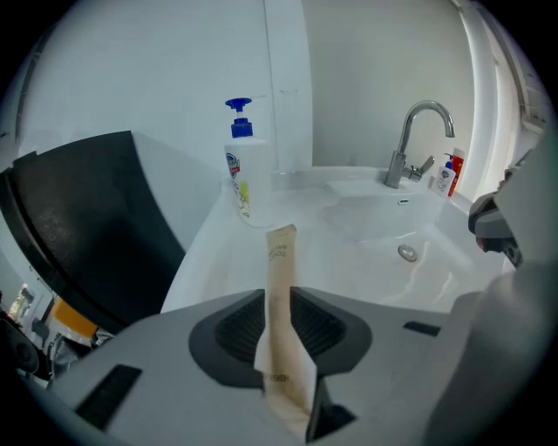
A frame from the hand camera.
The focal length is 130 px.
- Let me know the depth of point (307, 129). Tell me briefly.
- 28.8 cm.
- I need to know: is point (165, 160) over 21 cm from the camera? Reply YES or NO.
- YES
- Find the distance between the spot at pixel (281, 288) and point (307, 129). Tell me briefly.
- About 35.3 cm.
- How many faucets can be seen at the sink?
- There is one faucet.
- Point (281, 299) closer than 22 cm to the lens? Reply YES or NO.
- YES
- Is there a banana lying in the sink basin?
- No, there is no banana in the sink basin.
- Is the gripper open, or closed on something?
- Closed on a tan strip
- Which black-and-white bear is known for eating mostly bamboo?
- The giant panda eats mostly bamboo.
